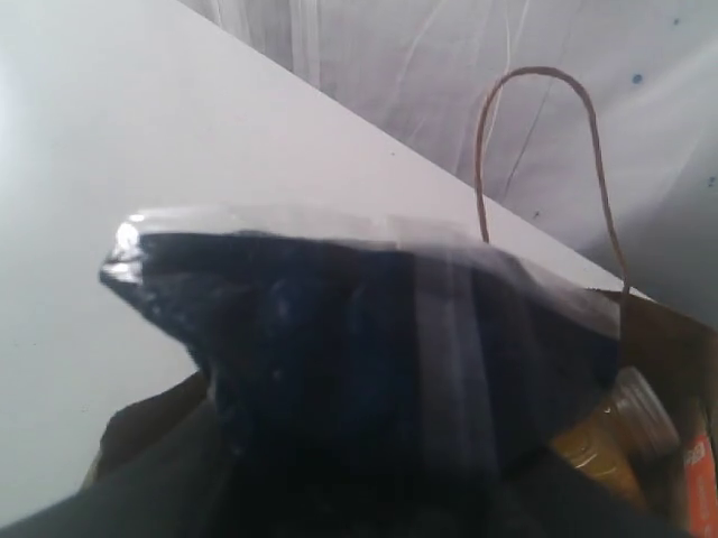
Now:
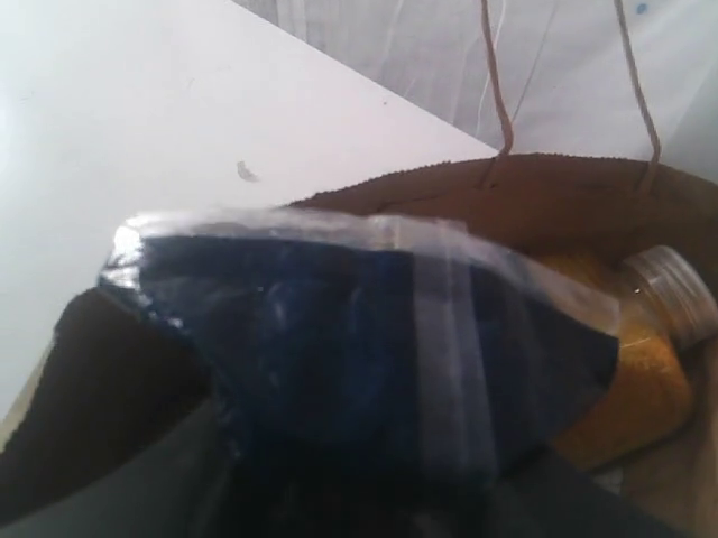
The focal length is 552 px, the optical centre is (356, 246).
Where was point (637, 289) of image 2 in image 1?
[607, 410]
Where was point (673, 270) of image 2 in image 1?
[638, 394]
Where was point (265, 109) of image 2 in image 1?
[279, 158]
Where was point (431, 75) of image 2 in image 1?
[437, 121]
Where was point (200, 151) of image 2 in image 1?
[217, 202]
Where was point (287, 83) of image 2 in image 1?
[300, 132]
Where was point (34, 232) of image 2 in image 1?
[62, 283]
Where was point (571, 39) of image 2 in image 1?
[570, 102]
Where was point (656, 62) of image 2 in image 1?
[650, 130]
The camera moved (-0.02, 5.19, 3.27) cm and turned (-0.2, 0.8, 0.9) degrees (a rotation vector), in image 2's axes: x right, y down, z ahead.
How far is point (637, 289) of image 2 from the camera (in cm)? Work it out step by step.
In image 1: (607, 410)
Lens distortion: small
Without the rotation = (607, 410) rotated by (0.2, -0.8, -0.9) degrees = (600, 403)
Parallax in y = 403 - 289 = 114 px
Pixels from centre = 403 - 246 = 157 px
Depth = (focal length · move down - pixels from centre · move ahead) / parallax = (552 · 5.19 - 157 · 3.27) / 114 = (2864.88 - 513.39) / 114 = 2351.49 / 114 = 20.6 cm
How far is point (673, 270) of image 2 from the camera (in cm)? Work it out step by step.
In image 1: (638, 394)
Lens distortion: small
Without the rotation = (638, 394) rotated by (0.2, -0.8, -0.9) degrees = (630, 387)
Parallax in y = 387 - 270 = 117 px
Pixels from centre = 387 - 246 = 141 px
Depth = (focal length · move down - pixels from centre · move ahead) / parallax = (552 · 5.19 - 141 · 3.27) / 117 = (2864.88 - 461.07) / 117 = 2403.81 / 117 = 20.5 cm
